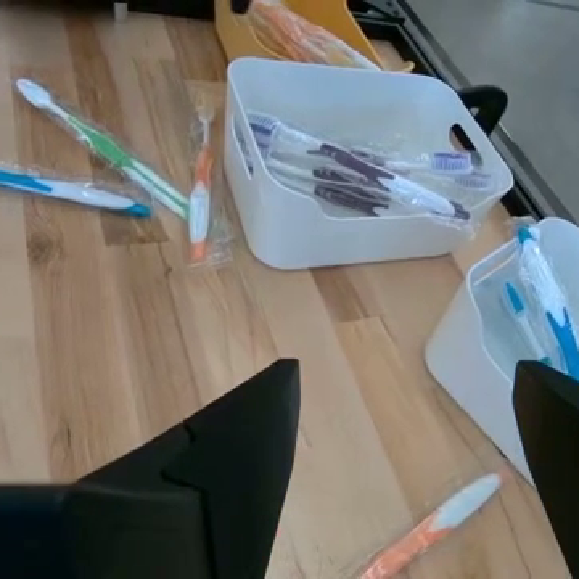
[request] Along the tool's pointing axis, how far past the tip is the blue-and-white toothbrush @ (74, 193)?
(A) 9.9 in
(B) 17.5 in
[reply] A
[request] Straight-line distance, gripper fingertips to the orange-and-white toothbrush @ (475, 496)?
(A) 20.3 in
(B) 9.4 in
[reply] B
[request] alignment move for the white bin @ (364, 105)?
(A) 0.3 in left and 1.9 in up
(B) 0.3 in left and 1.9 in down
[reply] A
